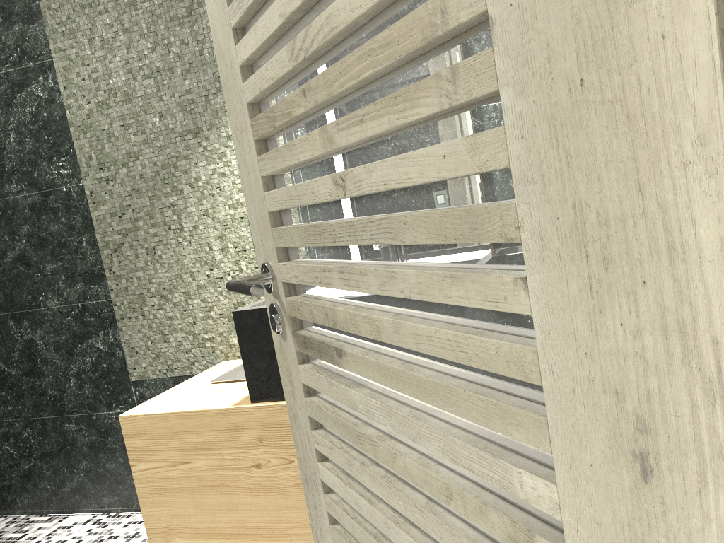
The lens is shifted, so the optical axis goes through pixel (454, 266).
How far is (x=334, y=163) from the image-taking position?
0.89 m

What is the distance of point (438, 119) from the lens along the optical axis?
645 millimetres

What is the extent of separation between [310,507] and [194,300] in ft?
5.80

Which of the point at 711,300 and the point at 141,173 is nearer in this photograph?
the point at 711,300

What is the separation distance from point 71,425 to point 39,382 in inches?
10.6

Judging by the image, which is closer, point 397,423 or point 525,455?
point 525,455

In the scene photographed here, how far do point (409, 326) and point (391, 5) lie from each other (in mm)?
366

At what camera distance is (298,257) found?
43.6 inches

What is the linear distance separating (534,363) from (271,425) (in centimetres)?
172

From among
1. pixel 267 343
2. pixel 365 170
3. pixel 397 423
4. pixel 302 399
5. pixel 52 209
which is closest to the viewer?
pixel 365 170

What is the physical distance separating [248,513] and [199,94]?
5.60 feet

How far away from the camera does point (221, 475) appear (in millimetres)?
2145

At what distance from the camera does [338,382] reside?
1.01 metres

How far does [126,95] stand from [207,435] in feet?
5.16

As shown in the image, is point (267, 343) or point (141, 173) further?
point (141, 173)

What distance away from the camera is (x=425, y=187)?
693mm

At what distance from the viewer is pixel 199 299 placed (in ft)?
9.18

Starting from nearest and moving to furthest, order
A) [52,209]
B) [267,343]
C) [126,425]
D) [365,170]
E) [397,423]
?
[365,170]
[397,423]
[267,343]
[126,425]
[52,209]

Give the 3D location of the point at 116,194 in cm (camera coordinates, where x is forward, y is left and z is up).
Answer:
(281, 154, 33)

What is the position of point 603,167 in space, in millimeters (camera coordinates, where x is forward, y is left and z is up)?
(442, -106, 71)

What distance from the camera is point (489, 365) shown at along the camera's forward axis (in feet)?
2.03

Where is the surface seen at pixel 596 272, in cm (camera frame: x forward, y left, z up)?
(47, -11, 0)

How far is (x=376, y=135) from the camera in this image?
734mm
